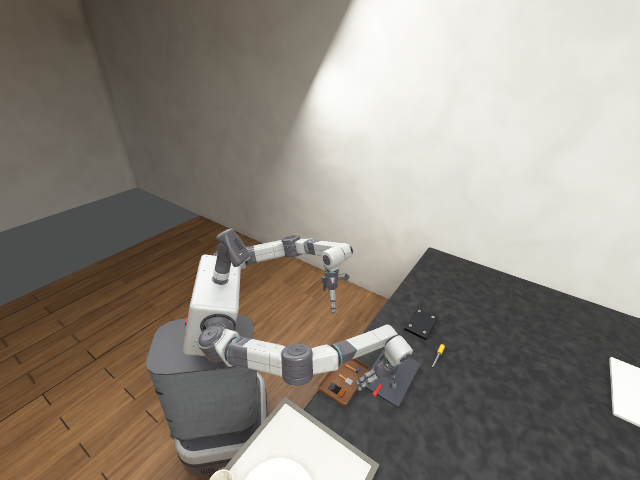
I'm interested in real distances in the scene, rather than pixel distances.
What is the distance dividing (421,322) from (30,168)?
4.689 m

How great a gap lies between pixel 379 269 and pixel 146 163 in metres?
3.584

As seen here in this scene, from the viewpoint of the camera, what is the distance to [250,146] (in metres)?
3.168

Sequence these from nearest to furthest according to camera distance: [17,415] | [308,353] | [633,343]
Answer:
[308,353], [633,343], [17,415]

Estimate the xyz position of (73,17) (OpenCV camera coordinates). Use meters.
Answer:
(-2.831, -2.556, 3.743)

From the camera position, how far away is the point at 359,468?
1154mm

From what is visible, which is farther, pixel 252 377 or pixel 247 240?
pixel 247 240

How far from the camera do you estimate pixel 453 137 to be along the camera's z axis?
6.788 feet

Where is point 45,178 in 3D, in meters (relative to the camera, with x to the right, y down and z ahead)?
(-3.381, -0.757, 4.014)

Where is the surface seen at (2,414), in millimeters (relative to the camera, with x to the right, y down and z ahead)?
(-1979, 1088, 2032)

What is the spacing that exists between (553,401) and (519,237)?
104.2 cm

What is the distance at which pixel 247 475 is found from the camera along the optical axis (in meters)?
1.129

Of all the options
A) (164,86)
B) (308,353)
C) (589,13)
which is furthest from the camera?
(164,86)

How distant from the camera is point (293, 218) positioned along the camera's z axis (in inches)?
128.22

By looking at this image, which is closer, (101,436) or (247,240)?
(101,436)

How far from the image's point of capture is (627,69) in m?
1.508

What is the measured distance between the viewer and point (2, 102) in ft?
11.460

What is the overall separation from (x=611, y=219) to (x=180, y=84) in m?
3.740

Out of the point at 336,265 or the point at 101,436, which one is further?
the point at 101,436

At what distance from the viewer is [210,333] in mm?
1163

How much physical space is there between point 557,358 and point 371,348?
106.6cm

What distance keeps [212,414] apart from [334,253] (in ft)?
3.383

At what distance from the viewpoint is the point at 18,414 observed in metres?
2.034
